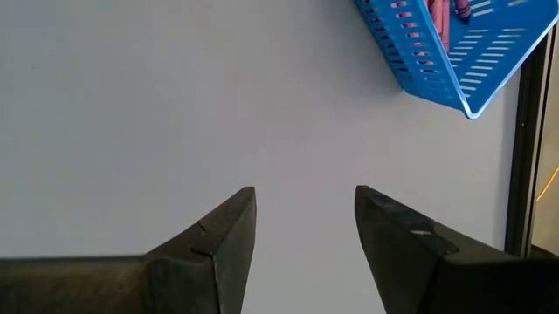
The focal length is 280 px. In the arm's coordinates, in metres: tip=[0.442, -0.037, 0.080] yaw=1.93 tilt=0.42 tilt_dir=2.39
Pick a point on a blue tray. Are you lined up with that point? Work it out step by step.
Blue tray: at (441, 48)
Where the gripper would land: (247, 164)
Gap right in the image: about 0.098 m
Gap up in the image: about 0.069 m
Image right, in the arm's axes = (cos(yaw), sin(yaw)) = (cos(1.93), sin(1.93)) = (-0.352, 0.936)
Image up, in the arm's axes = (-sin(yaw), cos(yaw)) = (-0.936, -0.352)
Move = gap right * image right + gap up * image up = 0.098 * (-0.352, 0.936) + 0.069 * (-0.936, -0.352) = (-0.099, 0.067) m
New position = tip + move = (0.442, -0.037) + (-0.099, 0.067) = (0.343, 0.030) m
Distance to move = sqrt((-0.099)^2 + 0.067^2) = 0.120 m
Lined up (within 0.02 m)? 0.120 >= 0.02, so no
